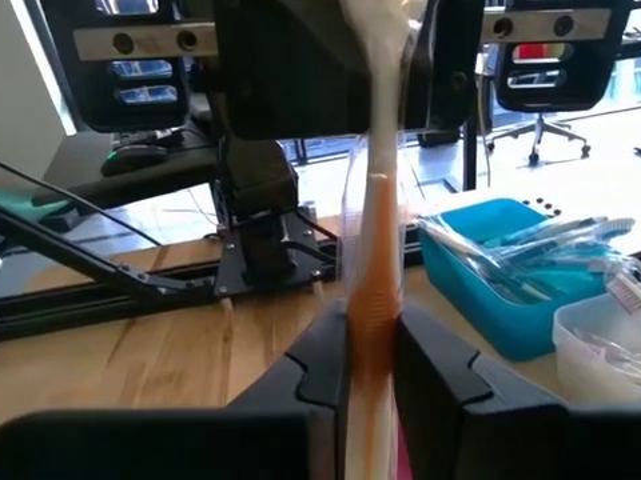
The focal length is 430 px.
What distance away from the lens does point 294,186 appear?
1.592 feet

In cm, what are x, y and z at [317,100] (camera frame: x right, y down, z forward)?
(-0.1, -3.0, 9.2)

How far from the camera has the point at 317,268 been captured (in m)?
0.51

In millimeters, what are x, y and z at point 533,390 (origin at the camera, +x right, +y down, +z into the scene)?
(31, 22, 62)

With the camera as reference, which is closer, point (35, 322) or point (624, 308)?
point (624, 308)

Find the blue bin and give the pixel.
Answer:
(504, 287)

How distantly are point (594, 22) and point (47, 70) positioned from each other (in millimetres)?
3554

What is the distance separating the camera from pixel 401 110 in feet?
0.27

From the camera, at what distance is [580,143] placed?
3173 mm

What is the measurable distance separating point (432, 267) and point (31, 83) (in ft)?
10.94

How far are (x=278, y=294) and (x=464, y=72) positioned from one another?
0.41 metres

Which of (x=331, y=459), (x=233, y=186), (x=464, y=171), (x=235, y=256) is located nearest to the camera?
(x=331, y=459)

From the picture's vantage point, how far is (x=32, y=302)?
1.763ft

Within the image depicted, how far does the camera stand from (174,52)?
0.14m

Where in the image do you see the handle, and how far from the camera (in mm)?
(373, 300), 93 mm

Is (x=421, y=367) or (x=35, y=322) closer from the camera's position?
(x=421, y=367)

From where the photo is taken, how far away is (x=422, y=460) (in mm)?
76

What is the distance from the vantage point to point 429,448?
2.81 inches

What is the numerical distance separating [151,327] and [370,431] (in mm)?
444
